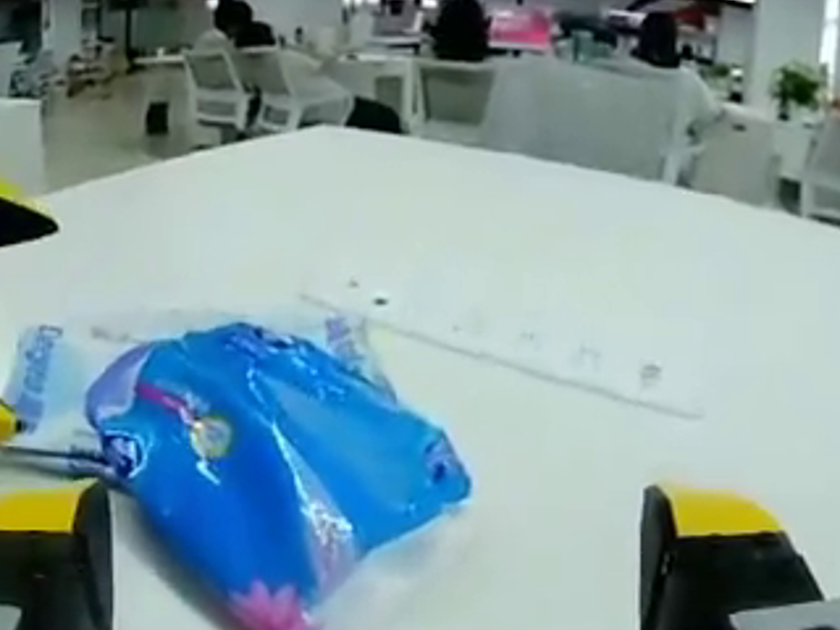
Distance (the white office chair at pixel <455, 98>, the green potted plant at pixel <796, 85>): 227.3 centimeters
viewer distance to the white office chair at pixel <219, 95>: 346.6 centimeters
